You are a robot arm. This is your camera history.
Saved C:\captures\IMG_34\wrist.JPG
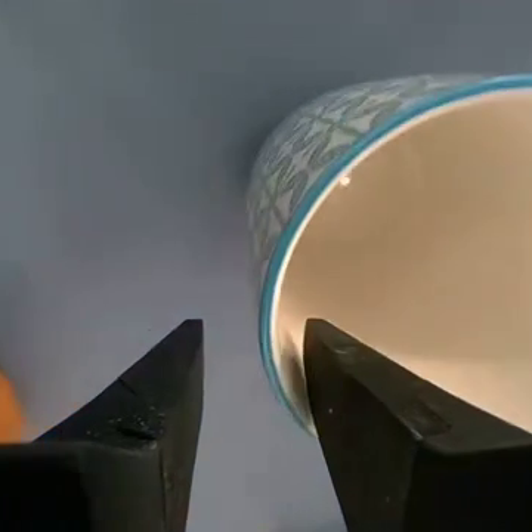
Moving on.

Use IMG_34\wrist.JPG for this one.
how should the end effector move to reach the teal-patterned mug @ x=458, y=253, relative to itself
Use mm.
Right 57 mm, up 12 mm, forward 33 mm

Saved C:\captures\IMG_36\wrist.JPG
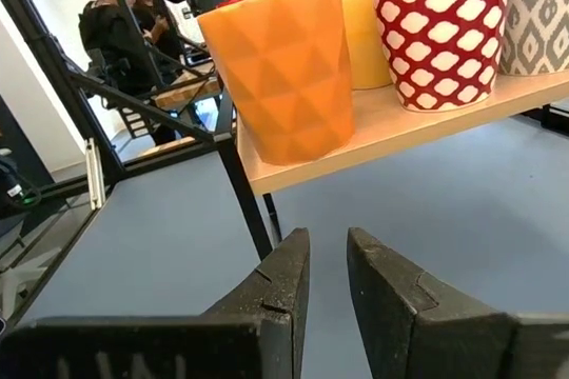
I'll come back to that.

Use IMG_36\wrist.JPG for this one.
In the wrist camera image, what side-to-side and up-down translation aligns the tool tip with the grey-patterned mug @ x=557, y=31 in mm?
Right 158 mm, up 76 mm

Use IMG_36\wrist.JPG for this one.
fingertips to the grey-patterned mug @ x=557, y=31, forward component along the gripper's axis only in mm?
153 mm

